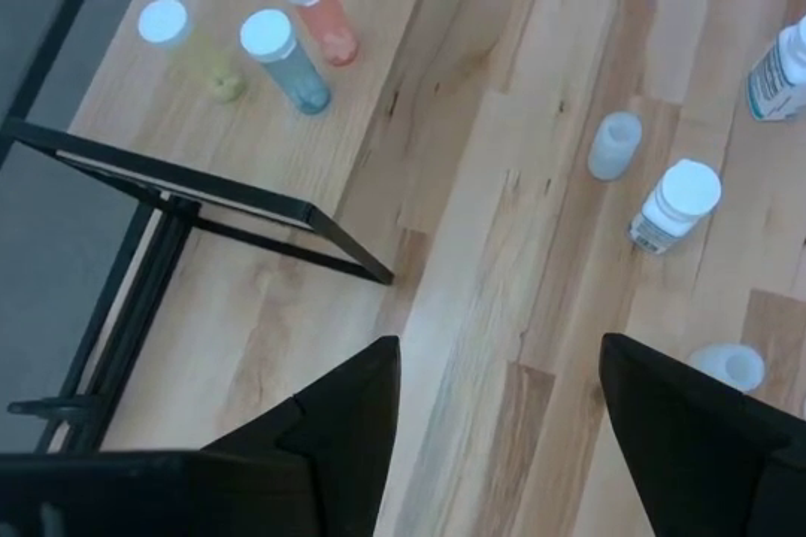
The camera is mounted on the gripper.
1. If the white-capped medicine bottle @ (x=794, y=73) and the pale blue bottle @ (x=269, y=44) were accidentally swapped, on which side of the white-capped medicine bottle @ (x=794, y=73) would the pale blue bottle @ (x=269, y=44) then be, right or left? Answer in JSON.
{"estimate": "right"}
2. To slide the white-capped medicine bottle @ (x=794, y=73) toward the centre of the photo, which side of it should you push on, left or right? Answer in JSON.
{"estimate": "right"}
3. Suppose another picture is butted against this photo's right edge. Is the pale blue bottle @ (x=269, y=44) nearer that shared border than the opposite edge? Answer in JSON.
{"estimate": "no"}
